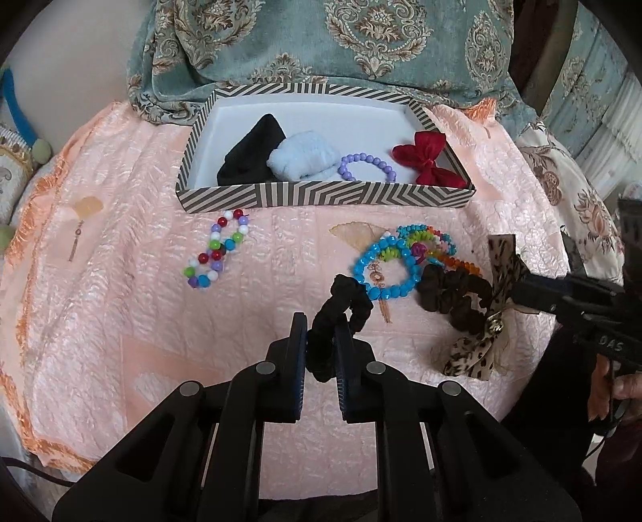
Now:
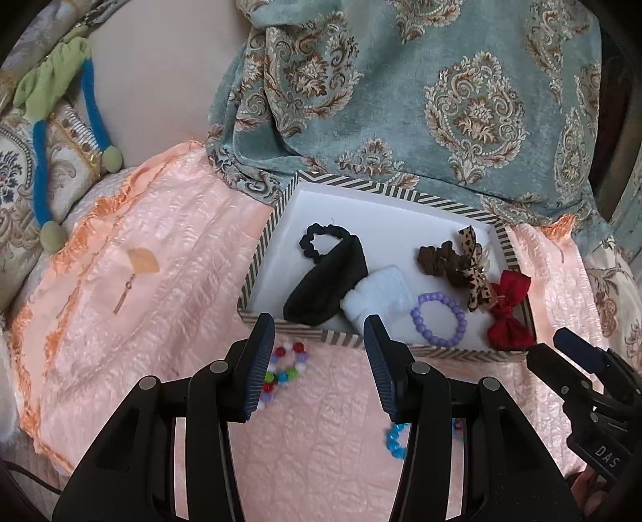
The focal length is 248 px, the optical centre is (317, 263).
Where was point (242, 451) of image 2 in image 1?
[207, 329]
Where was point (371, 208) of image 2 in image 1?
[286, 106]
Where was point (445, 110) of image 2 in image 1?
[345, 19]
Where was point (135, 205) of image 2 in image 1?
[72, 169]
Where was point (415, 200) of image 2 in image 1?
[326, 91]
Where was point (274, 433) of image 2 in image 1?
[233, 300]
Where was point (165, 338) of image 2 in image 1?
[116, 244]
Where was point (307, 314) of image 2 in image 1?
[238, 175]
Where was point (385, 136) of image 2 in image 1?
[291, 48]
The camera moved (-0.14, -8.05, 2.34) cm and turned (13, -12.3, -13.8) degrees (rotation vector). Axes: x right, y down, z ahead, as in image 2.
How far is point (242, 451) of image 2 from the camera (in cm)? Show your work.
In image 1: (207, 329)
Lens distortion: too large to triangulate
Estimated depth: about 15.4 cm
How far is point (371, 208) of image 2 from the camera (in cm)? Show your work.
In image 1: (286, 106)
Lens distortion: too large to triangulate
Estimated depth: about 34.9 cm
